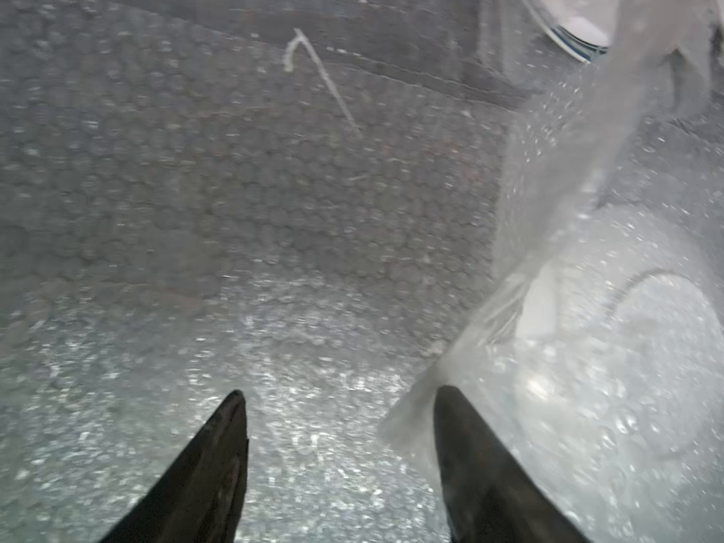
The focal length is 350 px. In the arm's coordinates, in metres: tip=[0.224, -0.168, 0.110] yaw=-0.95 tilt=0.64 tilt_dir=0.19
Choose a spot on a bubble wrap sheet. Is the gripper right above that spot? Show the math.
Bubble wrap sheet: at (150, 237)
Going straight down, the gripper lands at: (290, 345)
Offset right in the image ≈ -0.071 m
Offset up in the image ≈ 0.053 m
Image right, in the arm's axes = (cos(yaw), sin(yaw)) = (cos(-0.95), sin(-0.95)) = (0.582, -0.813)
Image up, in the arm's axes = (-sin(yaw), cos(yaw)) = (0.813, 0.582)
Move = offset right × image right + offset up × image up = -0.071 × (0.582, -0.813) + 0.053 × (0.813, 0.582) = (0.002, 0.089) m
Goal = tip + move = (0.224, -0.168) + (0.002, 0.089) = (0.226, -0.079) m
Length of the move = √(0.002² + 0.089²) = 0.089 m
Lined up (within 0.02 m)? 0.089 ≥ 0.02, so no
